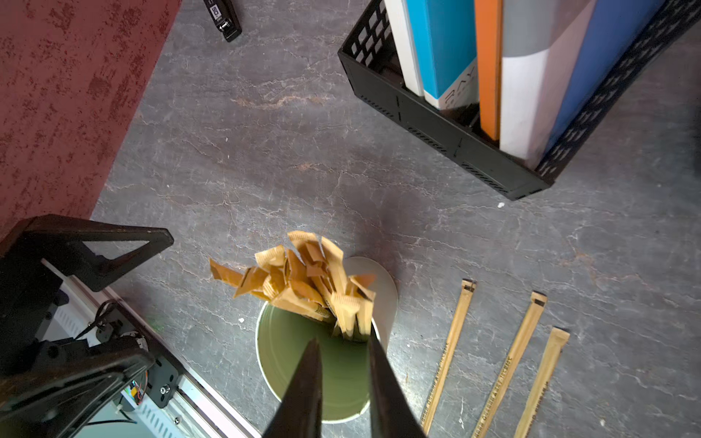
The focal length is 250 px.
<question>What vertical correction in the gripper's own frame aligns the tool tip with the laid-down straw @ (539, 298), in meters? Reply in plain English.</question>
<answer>The gripper should go 0.118 m down.</answer>
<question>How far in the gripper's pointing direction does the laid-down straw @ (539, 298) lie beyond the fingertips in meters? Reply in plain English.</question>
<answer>0.151 m ahead.</answer>
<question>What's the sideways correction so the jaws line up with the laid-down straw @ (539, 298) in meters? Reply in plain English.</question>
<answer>Approximately 0.219 m to the right.</answer>
